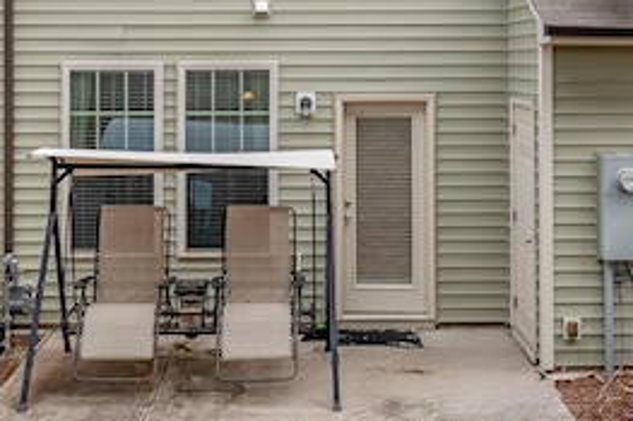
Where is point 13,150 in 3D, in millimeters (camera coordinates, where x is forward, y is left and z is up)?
(8108, 2613, 523)

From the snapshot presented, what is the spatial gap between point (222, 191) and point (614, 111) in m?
3.32

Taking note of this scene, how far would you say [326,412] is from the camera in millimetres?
6293

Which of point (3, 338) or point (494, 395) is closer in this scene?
point (494, 395)

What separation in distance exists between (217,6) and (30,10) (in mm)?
1620

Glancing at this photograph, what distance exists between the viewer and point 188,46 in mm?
8134

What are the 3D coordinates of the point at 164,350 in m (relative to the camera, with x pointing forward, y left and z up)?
(7.74, 1.23, -1.12)

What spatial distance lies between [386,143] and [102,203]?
253cm

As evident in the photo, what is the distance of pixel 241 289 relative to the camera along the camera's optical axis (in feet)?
23.8

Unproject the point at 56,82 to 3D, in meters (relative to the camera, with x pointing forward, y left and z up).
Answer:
(8.13, 2.26, 1.11)

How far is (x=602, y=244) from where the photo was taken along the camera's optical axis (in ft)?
22.7

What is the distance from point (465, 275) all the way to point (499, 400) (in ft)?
6.41

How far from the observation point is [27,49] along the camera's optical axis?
8.09 meters

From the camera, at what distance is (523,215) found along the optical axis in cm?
762

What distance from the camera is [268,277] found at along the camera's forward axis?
286 inches

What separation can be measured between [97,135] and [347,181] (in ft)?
7.27

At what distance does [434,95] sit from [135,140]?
8.60 ft

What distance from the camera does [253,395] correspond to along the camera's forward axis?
6607mm

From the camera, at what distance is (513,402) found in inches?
254

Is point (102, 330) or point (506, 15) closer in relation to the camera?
point (102, 330)
